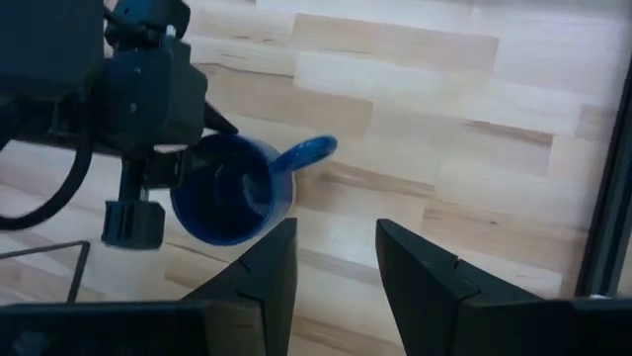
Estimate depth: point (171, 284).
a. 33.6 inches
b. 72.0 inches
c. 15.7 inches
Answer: c. 15.7 inches
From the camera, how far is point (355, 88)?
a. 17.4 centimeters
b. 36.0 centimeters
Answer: b. 36.0 centimeters
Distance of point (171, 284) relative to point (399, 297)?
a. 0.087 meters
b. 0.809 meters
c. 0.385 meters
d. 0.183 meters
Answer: c. 0.385 meters
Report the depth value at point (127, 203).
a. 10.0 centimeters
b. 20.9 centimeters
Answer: b. 20.9 centimeters
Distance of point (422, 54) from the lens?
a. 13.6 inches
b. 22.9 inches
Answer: a. 13.6 inches
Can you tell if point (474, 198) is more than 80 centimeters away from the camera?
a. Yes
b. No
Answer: b. No
